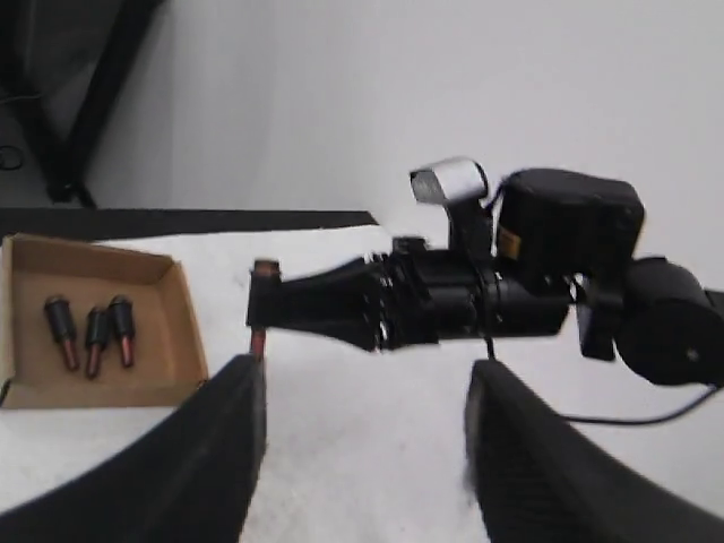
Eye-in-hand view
Input: what is distance of point (x=247, y=203) to the camera
No need to be exact.
Output: 121 centimetres.
Input: Say which is more distant from the camera: point (x=100, y=493) or point (x=438, y=229).
Output: Point (x=438, y=229).
Input: How far back from point (x=496, y=273) is point (x=19, y=24) along the optical axis? No need to be exact.
Output: 129 centimetres.
Input: For this image, determine the depth of point (x=327, y=479). No need to be exact.
Output: 54 centimetres.
Input: Tell me how far into the scene point (x=586, y=111) sits, measured from the camera. No need to be exact.
Output: 73 centimetres.
